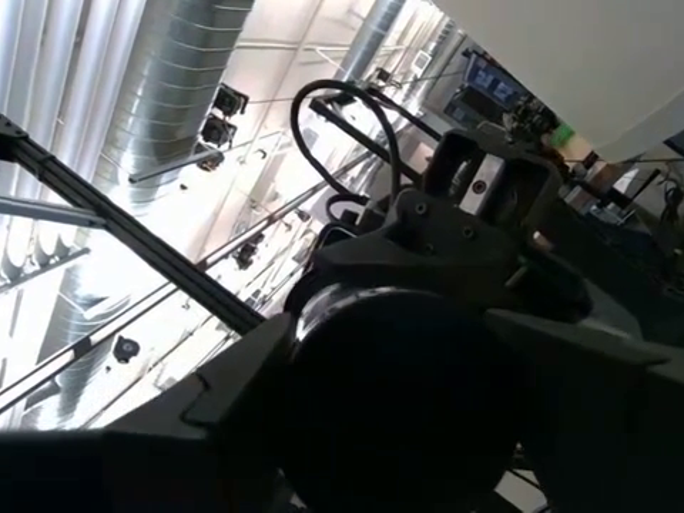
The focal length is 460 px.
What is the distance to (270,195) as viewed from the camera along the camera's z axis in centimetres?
535.5

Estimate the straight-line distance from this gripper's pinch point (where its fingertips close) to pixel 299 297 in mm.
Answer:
54

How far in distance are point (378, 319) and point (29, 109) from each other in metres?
2.49

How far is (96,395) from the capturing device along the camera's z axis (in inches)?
169.45

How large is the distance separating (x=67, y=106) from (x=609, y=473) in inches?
105.93

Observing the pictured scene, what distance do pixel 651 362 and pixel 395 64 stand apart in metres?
5.66

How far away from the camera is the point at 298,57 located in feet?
15.21

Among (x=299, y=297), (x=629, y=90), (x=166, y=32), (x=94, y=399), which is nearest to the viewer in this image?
(x=299, y=297)

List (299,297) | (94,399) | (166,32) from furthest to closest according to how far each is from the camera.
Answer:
(94,399) > (166,32) > (299,297)

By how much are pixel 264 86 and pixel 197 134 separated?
152.3cm

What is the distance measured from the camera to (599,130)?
284mm

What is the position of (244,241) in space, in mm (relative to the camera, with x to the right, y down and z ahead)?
(-1011, -156, 4821)

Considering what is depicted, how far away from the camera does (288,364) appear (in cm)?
8.7

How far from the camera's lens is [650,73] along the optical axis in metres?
0.23

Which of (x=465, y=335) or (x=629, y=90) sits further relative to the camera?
(x=629, y=90)

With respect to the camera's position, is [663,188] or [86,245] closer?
[663,188]

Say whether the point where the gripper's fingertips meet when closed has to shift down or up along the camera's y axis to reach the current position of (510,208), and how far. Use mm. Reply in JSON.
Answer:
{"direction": "up", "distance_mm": 37}

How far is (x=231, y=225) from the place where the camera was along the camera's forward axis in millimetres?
5021

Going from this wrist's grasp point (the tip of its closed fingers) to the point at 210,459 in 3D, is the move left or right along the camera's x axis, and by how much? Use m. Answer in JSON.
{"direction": "left", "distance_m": 0.029}

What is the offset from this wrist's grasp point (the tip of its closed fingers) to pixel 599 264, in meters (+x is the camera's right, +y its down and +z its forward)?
(0.267, -0.010, 0.384)

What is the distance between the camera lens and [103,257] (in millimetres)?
3073

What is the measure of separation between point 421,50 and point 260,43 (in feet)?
6.84

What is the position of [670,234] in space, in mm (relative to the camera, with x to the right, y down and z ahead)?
(1684, -113, 2310)

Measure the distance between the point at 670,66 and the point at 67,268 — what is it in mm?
3348

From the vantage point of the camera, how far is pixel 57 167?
69.6 cm

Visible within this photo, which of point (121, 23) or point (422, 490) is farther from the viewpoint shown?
point (121, 23)

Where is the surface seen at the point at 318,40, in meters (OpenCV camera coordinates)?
(-0.245, -2.265, 4.825)
